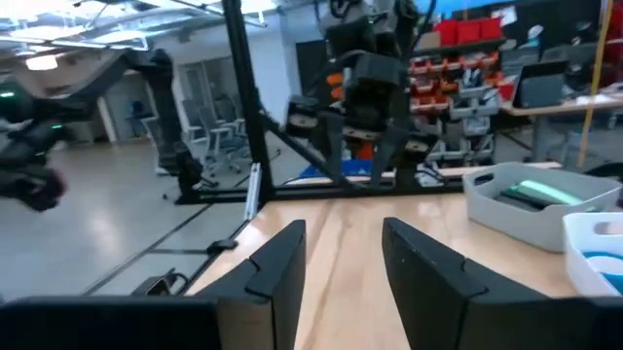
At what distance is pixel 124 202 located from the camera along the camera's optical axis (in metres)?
3.86

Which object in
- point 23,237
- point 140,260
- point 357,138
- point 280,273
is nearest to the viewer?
point 280,273

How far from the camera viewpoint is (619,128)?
3.85 m

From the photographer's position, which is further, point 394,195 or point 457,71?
point 457,71

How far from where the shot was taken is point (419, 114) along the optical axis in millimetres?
2341

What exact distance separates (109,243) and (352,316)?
3085 millimetres

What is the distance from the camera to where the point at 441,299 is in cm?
6.6

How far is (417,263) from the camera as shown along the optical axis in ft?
0.25

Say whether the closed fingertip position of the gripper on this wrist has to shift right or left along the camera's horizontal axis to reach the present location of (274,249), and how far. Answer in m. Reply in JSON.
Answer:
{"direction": "left", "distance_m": 0.020}

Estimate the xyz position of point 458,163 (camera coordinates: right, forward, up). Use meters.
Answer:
(1.073, 2.297, 0.091)

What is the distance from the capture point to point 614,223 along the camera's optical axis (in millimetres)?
398

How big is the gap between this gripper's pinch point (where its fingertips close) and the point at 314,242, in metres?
0.50

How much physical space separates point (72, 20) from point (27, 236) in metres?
2.94

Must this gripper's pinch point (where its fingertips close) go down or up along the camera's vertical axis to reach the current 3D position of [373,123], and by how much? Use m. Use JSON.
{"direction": "up", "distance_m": 0.080}

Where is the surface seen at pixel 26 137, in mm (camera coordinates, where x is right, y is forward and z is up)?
(-491, 535, 67)

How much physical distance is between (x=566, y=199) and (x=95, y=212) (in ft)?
14.20

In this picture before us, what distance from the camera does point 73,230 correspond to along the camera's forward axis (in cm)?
320.5

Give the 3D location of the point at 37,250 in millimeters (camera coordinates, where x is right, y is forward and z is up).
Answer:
(-2540, 2877, -687)

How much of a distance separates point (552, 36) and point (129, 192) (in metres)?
5.51

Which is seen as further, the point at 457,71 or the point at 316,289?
the point at 457,71

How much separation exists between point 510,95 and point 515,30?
7.048 ft

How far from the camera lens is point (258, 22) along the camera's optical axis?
186.75 inches

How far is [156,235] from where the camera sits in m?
2.84

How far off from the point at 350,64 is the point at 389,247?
1.088ft

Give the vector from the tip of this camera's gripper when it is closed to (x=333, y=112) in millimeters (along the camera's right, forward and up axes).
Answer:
(15, 259, 93)

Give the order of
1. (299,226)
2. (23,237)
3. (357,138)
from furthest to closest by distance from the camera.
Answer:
(23,237) > (357,138) > (299,226)
